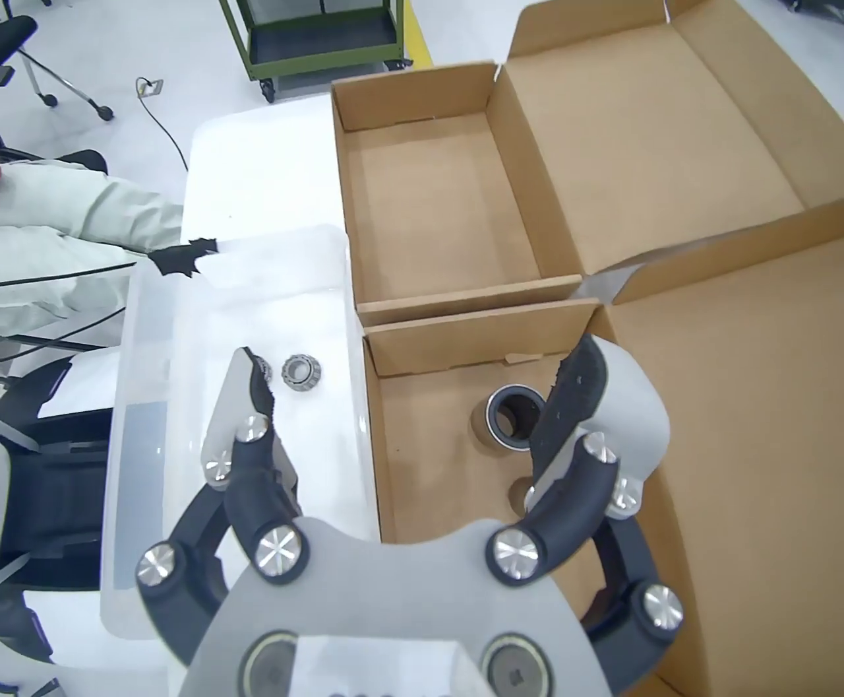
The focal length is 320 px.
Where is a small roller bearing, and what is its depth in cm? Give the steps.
Pixel: (300, 371)
Edge pixels: (281, 372), (320, 372)
Size in the image = 320 − 281 = 39 px
True size ≈ 3.8 cm
Distance = focal length × true size ÷ size in the image = 320 × 3.8 ÷ 39 = 31.2 cm
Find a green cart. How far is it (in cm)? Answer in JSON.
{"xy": [279, 37], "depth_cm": 128.2}
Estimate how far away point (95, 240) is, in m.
0.61
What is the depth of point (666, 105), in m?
0.29
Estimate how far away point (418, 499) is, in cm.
28.6
